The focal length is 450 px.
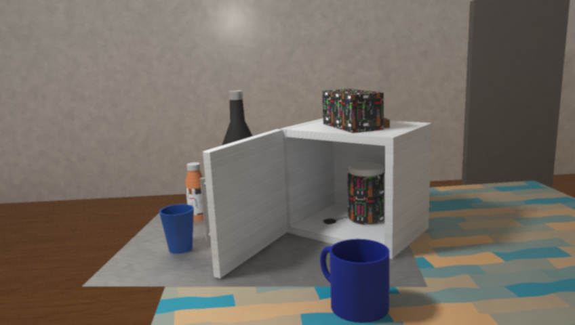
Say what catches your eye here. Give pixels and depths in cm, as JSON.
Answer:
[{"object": "cup", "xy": [178, 227], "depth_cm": 87.2}, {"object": "mug", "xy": [358, 280], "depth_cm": 62.2}, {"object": "bottle", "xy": [194, 189], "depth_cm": 105.0}, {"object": "jar", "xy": [366, 193], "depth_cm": 93.4}]

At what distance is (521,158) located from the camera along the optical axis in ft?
7.732

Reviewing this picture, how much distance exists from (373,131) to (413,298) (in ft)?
1.012

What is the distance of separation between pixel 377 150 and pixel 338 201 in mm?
168

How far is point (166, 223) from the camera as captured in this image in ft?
2.860

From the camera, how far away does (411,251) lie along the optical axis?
33.67 inches

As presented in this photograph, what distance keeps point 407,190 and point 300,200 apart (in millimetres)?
239

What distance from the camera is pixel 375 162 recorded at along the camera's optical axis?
1007 mm

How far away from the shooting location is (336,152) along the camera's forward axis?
106.5 centimetres

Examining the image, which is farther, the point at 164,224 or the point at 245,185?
the point at 164,224

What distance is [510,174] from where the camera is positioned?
237.1 cm

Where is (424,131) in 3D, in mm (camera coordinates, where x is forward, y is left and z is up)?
(888, -268, 60)

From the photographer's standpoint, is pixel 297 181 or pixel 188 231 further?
pixel 297 181

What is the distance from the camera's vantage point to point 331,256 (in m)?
0.646

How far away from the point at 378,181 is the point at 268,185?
22.8 cm

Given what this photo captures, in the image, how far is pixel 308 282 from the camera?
29.83 inches

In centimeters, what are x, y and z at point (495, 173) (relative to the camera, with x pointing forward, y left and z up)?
(236.4, -108.1, -5.8)

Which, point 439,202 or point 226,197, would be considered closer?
point 226,197
